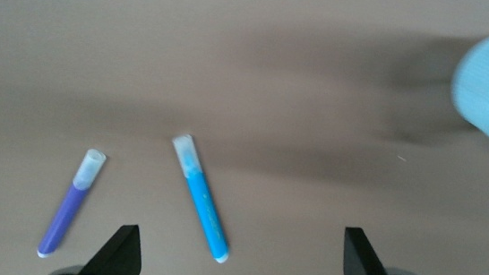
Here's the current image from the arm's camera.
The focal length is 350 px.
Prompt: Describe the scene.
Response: Two markers with pale caps, one purple-blue and one bright blue, lie on a plain greyish-brown surface. A light blue rounded object is partly visible at the right edge, with soft shadows beside it. Dark gripper fingers show along the bottom.

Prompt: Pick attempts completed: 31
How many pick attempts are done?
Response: 31 pick attempts

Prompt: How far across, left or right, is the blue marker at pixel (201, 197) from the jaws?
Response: left: 4.9 cm

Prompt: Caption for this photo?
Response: Two capped markers on a plain surface

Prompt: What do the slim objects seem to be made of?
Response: Plastic

